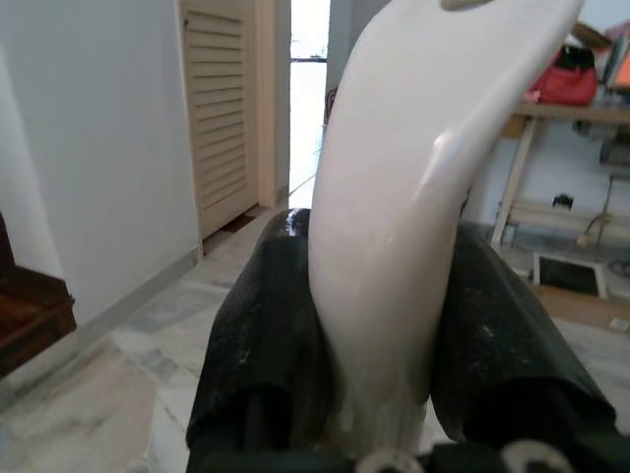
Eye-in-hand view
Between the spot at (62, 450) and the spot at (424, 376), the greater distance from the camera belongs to the spot at (62, 450).
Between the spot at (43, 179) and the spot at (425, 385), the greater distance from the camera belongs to the spot at (43, 179).
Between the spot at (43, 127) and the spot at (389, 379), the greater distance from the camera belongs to the spot at (43, 127).
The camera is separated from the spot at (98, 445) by 35 in.
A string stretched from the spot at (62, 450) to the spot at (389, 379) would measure 43 in.
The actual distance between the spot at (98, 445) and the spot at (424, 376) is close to 42 in.
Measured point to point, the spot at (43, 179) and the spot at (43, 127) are 5 in apart.
